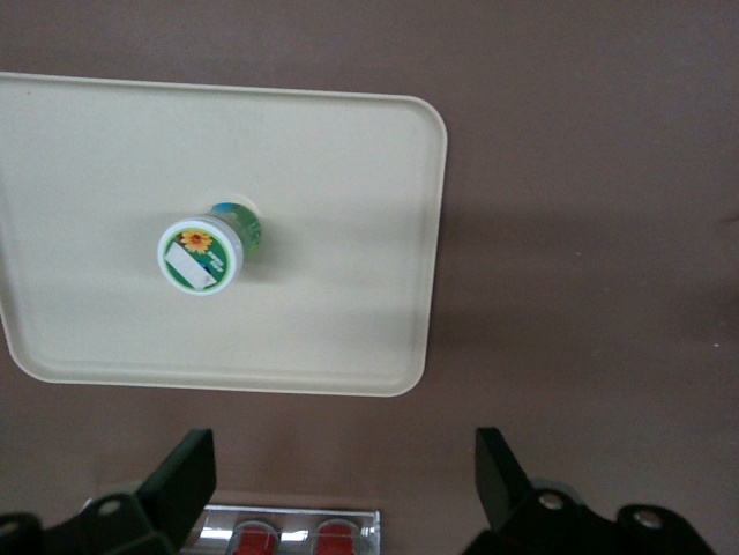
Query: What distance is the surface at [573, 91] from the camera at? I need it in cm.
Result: 35.3 cm
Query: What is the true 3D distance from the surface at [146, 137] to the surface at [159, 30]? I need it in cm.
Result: 8.0 cm
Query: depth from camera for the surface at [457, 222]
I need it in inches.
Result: 15.2 in
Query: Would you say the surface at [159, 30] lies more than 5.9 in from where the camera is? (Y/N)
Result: Y
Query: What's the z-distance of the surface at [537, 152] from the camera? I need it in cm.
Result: 36.8 cm
